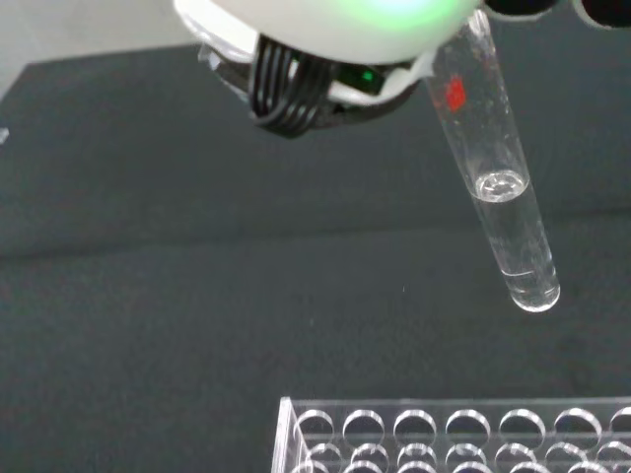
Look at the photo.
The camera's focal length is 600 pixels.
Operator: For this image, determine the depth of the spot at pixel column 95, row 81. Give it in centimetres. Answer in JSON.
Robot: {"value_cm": 70.3}
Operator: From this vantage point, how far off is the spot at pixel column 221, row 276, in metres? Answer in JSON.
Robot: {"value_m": 0.462}
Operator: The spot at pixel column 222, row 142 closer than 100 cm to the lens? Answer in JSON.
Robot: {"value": true}
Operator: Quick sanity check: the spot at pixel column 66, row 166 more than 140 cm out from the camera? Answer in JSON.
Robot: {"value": false}
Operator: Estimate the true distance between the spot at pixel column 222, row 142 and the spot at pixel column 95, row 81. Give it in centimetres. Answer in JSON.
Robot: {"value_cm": 22.2}
